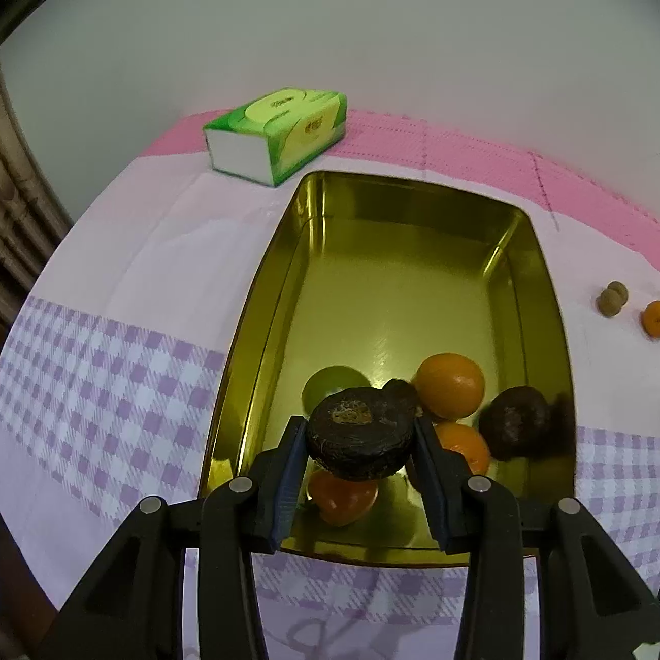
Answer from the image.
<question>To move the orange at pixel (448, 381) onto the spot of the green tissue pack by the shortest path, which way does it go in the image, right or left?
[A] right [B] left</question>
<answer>[B] left</answer>
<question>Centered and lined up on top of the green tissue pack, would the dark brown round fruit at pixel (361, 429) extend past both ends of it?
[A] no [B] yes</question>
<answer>[A] no</answer>
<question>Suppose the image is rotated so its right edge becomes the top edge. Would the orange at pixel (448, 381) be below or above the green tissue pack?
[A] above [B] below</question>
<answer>[A] above</answer>
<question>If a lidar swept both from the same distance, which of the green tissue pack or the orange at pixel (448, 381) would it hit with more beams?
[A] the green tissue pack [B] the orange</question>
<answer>[A] the green tissue pack</answer>
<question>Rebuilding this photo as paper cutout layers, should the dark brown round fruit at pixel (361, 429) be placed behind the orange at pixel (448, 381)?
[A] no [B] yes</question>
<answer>[A] no</answer>
